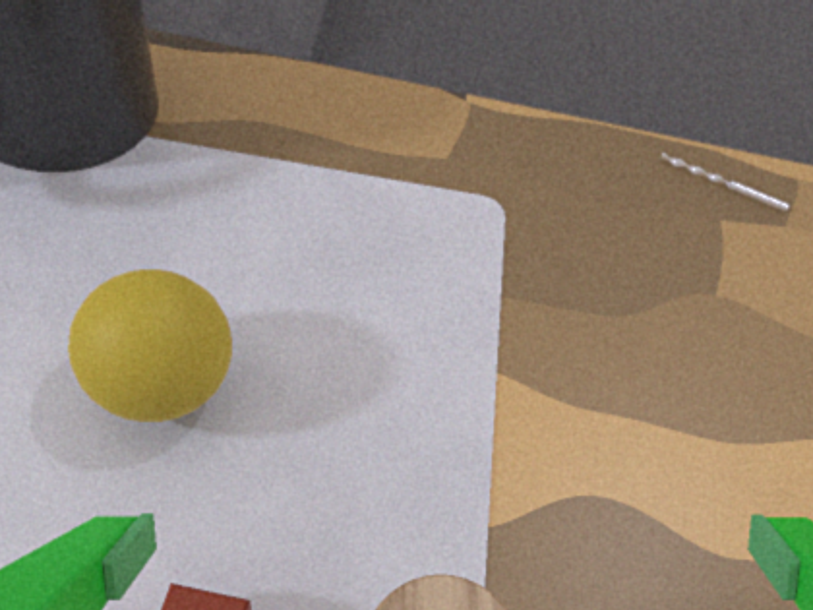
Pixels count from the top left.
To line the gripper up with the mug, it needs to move 158 millimeters to the left.
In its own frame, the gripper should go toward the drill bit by 136 millimeters to the right and 44 millimeters up.
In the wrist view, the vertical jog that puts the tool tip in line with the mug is 87 millimeters up.
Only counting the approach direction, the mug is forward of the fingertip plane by 187 millimeters.
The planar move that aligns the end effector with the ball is 95 millimeters to the left and 5 millimeters up.
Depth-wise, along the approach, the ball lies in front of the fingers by 118 millimeters.
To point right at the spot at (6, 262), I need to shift 172 millimeters to the left and 21 millimeters up.
